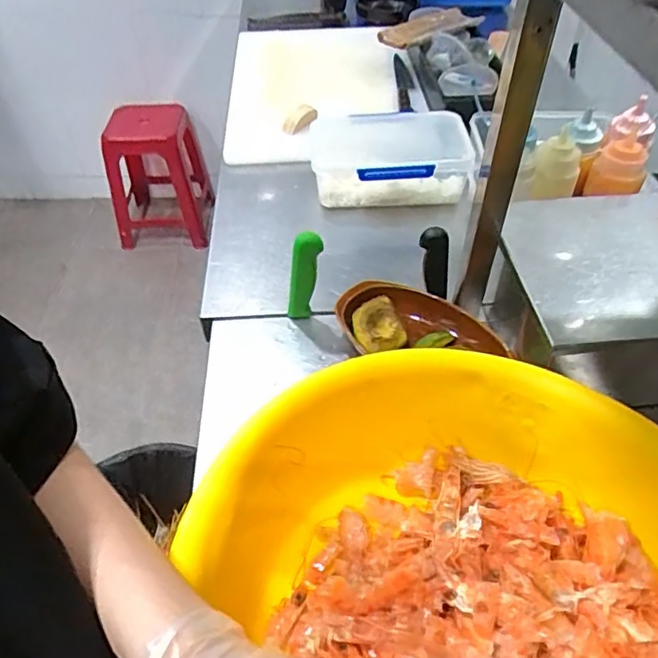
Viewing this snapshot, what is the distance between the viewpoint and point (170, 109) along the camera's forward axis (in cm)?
187.7

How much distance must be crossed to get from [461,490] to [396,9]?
1.205 meters

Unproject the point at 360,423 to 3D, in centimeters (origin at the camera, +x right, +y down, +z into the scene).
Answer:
(3.0, 9.1, 53.9)

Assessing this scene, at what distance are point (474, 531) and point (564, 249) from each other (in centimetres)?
34.1

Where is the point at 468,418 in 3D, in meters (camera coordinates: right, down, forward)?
(0.134, 0.086, 0.540)

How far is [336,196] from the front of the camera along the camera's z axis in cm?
91.3

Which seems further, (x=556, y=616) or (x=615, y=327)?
(x=615, y=327)

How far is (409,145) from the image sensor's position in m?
0.947

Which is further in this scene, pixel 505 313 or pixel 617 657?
pixel 505 313

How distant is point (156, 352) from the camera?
5.733 feet

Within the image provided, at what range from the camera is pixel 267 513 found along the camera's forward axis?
49.4 cm

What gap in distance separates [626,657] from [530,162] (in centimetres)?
54.1

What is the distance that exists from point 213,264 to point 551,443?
51.5cm

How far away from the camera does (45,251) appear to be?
7.197ft

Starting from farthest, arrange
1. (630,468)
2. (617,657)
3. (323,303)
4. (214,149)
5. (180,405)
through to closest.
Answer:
(214,149)
(180,405)
(323,303)
(630,468)
(617,657)

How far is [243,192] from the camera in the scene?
942 mm

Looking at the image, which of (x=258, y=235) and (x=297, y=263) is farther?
(x=258, y=235)

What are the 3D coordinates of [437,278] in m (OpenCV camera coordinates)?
(0.138, -0.064, 0.714)

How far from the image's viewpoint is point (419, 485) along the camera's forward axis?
0.544m

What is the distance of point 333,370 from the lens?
1.666 feet

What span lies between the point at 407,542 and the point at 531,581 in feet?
0.344

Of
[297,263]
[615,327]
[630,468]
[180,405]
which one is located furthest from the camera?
[180,405]

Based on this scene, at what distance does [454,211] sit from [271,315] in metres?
0.359
